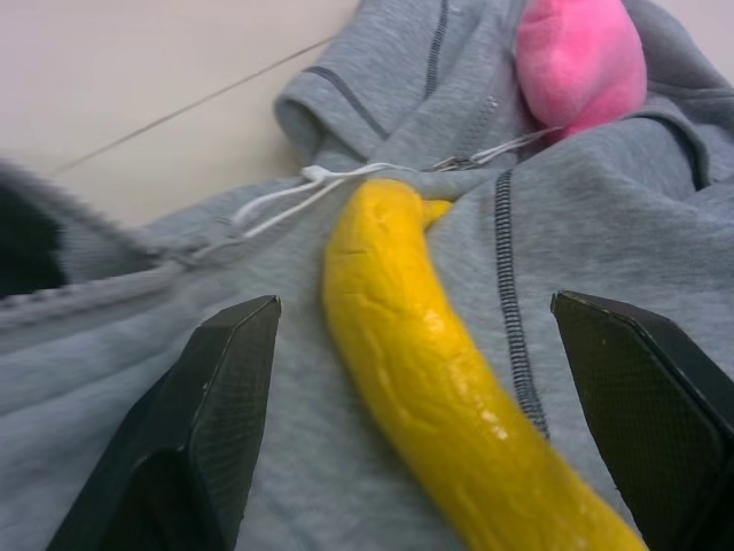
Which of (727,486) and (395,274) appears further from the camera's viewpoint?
(395,274)

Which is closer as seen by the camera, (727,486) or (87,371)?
(727,486)

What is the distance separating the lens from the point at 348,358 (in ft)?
0.366

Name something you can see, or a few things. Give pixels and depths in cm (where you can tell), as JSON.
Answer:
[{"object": "banana", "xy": [437, 378], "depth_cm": 9.8}, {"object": "white cord", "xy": [287, 191]}]

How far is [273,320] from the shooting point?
90 millimetres

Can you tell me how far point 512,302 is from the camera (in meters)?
0.138

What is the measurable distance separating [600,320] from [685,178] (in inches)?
5.64

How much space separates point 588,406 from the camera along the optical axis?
0.277ft

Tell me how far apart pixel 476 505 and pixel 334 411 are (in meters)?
0.037

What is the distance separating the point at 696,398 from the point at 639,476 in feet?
0.058

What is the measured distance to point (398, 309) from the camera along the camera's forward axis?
4.08 inches

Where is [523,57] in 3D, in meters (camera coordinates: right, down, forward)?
(0.071, -0.100, 0.203)

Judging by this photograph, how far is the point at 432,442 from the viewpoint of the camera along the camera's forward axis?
3.81 inches

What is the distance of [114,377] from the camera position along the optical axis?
3.18 inches

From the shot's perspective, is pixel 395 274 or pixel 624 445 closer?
pixel 624 445

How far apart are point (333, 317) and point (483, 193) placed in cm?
8.0

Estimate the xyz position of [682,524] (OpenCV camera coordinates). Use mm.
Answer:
(44, 34, 62)

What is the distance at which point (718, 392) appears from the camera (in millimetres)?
60
